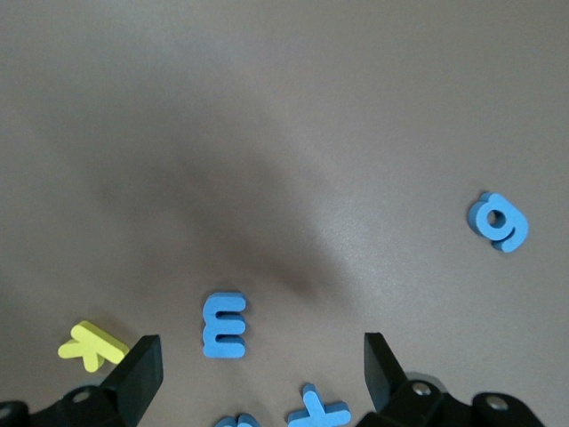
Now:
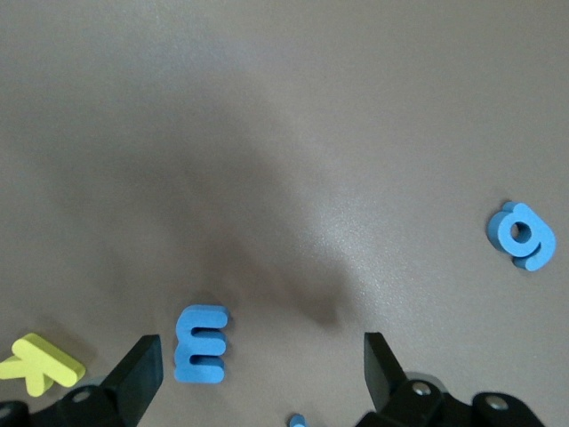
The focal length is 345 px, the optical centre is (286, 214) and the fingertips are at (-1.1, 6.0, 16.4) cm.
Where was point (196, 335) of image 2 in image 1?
[220, 318]
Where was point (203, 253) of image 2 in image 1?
[221, 248]
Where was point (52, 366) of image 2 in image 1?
[103, 346]
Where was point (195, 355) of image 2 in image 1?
[219, 334]
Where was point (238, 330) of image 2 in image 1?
[255, 313]
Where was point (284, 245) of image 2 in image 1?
[290, 239]
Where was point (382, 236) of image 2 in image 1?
[375, 227]
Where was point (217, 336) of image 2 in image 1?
[238, 318]
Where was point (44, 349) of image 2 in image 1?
[96, 333]
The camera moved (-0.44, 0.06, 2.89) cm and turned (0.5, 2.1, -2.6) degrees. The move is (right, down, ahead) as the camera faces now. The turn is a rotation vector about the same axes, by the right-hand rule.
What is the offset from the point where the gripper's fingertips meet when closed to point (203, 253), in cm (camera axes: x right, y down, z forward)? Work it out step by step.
Match in image 1: (221, 248)
Lens distortion: small
Corrected for the turn = (221, 248) rotated by (-0.5, -2.1, 2.6) degrees = (206, 248)
Parallax in y = 248 − 253 = -5 px, too small to triangulate
Estimated depth ≈ 16.7 cm
Right of the camera = (x − centre x) × depth / focal length = (203 − 286) × 16.7 / 345 = -4.0 cm
Down from the camera = (y − centre y) × depth / focal length = (253 − 214) × 16.7 / 345 = 1.9 cm
From the fingertips = (right, down, depth) − fingertips = (-4.0, 1.9, 16.7) − (-1.1, 6.0, 16.4) = (-2.9, -4.1, 0.3) cm
Would closing now pinch that exact spot? no
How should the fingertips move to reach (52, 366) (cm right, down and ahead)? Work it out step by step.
Match in image 1: (103, 346)
Lens distortion: small
Corrected for the turn = (103, 346) rotated by (-0.5, -2.1, 2.6) degrees = (80, 343)
Parallax in x = 80 − 52 = 28 px
Pixels from centre = 80 − 286 = -206 px
Depth = (focal length × move right − pixels from centre × move ahead) / parallax = (345 × (-0.44) − (-206) × 2.89) / 28 = (-151.8 − (-595.34)) / 28 = 443.54 / 28 = 15.8 cm
Right of the camera = (x − centre x) × depth / focal length = (52 − 286) × 15.8 / 345 = -10.7 cm
Down from the camera = (y − centre y) × depth / focal length = (366 − 214) × 15.8 / 345 = 7.0 cm
From the fingertips = (right, down, depth) − fingertips = (-10.7, 7.0, 15.8) − (-1.1, 6.0, 16.4) = (-9.6, 1.0, -0.6) cm
Would closing now pinch that exact spot? no
